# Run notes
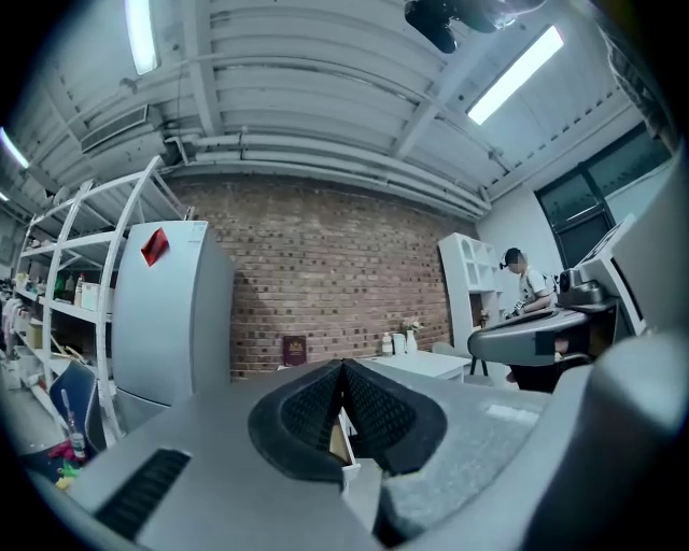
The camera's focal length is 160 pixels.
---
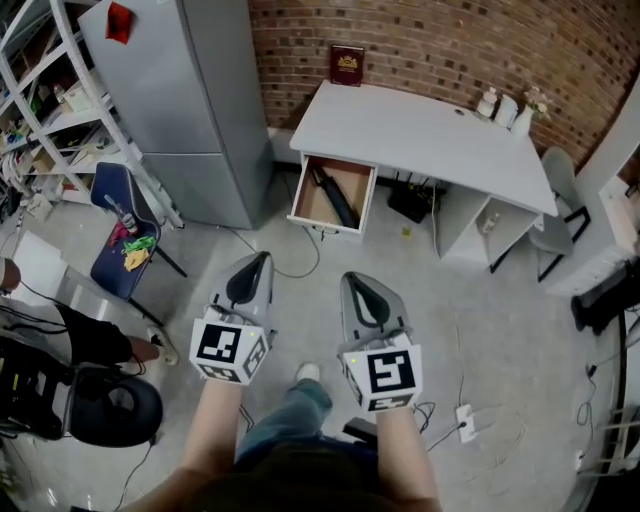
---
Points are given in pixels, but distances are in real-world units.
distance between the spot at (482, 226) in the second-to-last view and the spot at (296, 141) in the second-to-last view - 3.08 meters
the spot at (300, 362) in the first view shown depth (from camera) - 1.08 meters
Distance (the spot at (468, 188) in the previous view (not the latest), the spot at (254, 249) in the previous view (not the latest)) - 3.24 meters
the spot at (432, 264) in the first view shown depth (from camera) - 1.79 meters
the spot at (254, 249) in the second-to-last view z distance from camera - 1.26 meters
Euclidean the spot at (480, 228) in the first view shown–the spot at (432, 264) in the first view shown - 1.62 meters
